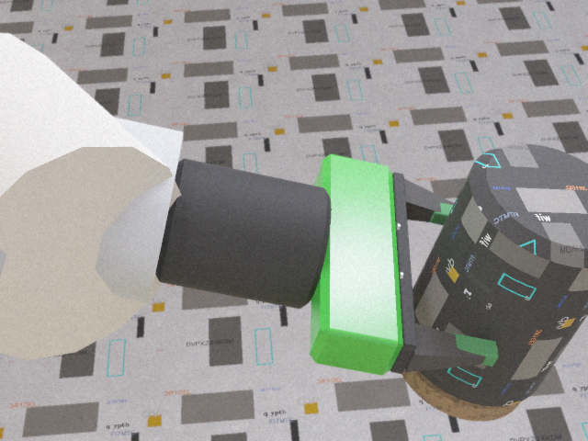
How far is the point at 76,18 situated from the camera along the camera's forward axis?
264.9 cm

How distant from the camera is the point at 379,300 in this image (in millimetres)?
456

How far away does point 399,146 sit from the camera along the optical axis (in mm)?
2189

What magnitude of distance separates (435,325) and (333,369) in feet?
4.09

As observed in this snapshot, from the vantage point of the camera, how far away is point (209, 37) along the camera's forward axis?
8.396ft

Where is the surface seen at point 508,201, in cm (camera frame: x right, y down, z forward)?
(9.6, -0.8, 44.5)

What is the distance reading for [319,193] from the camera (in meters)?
0.47

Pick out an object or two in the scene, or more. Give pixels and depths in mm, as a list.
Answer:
- jar (506, 277): 446 mm

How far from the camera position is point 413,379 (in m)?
0.52

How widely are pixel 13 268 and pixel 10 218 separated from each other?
0.03m

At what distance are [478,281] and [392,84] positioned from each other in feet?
6.42

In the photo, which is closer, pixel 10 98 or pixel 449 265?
pixel 10 98

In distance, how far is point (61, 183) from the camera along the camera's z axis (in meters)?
0.40

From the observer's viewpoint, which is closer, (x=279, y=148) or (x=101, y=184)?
(x=101, y=184)

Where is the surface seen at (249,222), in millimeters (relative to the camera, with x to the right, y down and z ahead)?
(-20, 1, 453)

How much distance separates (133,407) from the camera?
1669mm

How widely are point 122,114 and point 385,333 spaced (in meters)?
1.94

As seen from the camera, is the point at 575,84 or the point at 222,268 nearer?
the point at 222,268
